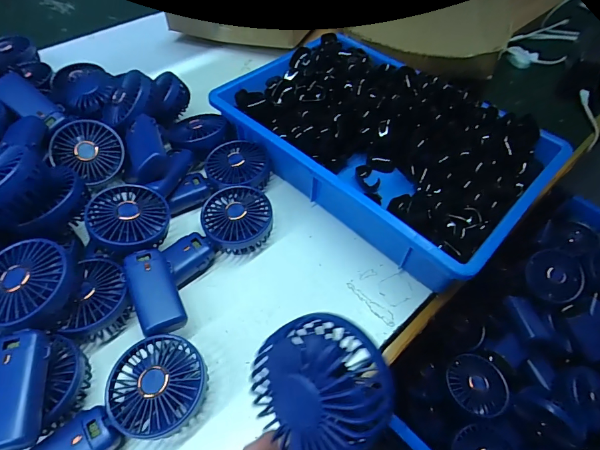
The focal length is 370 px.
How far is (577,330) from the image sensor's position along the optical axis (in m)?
0.618

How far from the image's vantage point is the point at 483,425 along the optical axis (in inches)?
20.83

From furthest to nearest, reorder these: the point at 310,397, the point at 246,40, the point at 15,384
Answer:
the point at 246,40, the point at 15,384, the point at 310,397

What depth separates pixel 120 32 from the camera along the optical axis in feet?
2.711

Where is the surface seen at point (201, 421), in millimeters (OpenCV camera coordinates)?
(-94, 187, 356)

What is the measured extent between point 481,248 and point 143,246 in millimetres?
366

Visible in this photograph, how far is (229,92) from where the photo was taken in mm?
564

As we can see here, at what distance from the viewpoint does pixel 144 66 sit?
2.311 ft

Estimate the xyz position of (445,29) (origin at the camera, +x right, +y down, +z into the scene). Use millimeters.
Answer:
(340, -457, 877)

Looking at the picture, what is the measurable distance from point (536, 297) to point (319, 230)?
398 mm

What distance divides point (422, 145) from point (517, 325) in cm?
33.8

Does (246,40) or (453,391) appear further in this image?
(246,40)

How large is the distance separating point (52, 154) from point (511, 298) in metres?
0.723

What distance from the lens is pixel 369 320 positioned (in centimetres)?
42.4

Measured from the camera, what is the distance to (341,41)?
62.7cm

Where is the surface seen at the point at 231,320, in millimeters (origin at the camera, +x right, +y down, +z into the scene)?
(-77, 107, 420)

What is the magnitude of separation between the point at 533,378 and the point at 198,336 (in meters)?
0.544

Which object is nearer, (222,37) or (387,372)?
(387,372)

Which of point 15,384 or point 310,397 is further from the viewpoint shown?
point 15,384

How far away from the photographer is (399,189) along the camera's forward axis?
537 mm

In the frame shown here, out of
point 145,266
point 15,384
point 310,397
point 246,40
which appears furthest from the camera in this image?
point 246,40

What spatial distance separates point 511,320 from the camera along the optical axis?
2.010 feet

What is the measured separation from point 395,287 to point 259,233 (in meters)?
0.177
